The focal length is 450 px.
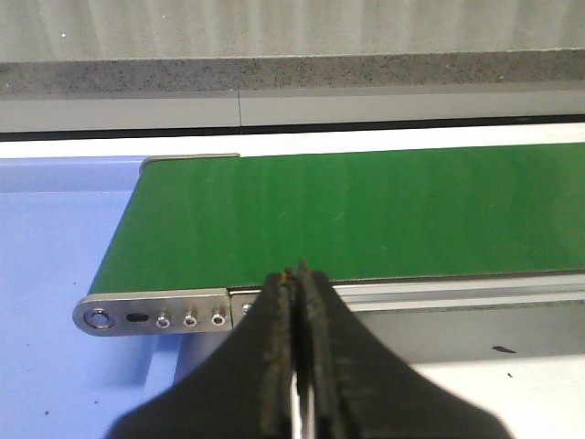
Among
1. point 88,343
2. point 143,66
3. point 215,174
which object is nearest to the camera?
point 88,343

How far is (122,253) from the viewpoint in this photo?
0.27m

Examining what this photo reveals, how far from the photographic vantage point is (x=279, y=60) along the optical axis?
0.51 m

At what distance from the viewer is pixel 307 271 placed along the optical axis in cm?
12.2

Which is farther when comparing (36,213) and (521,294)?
(36,213)

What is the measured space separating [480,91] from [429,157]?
0.25 metres

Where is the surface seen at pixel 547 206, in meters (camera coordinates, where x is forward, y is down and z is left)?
(0.303, 0.005, -0.171)

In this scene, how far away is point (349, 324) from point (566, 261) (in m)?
0.22

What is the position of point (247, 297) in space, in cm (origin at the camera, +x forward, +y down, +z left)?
(24.1, 5.3, 2.5)

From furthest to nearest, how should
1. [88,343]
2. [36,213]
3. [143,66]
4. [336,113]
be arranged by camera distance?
[336,113] → [143,66] → [36,213] → [88,343]

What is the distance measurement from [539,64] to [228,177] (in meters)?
0.41

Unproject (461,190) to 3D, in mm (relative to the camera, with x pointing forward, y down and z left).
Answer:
(320, -6, -120)

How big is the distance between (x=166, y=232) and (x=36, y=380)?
0.12m

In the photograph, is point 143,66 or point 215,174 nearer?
point 215,174

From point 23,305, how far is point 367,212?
0.26 metres

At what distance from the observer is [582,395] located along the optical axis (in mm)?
265

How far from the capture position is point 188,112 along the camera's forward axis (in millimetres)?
550

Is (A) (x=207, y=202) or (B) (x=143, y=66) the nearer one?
(A) (x=207, y=202)

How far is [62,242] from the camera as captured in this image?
1.252 ft

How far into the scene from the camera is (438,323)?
1.019 ft

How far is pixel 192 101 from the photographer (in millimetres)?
540

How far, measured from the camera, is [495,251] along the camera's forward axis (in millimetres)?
265

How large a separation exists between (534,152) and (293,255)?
22.9 centimetres
